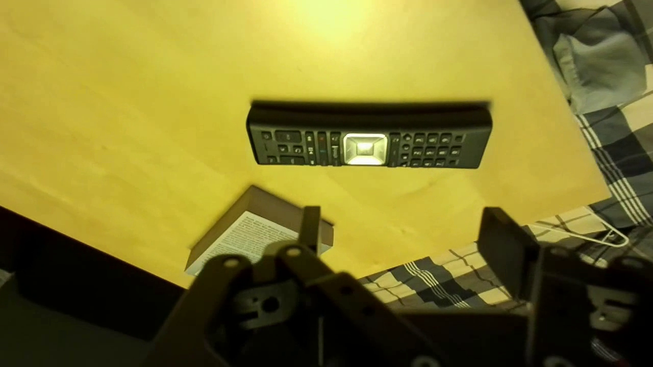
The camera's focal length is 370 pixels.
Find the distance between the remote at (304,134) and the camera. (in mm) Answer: 285 mm
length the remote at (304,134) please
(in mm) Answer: 182 mm
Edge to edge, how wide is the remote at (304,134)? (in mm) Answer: 48 mm
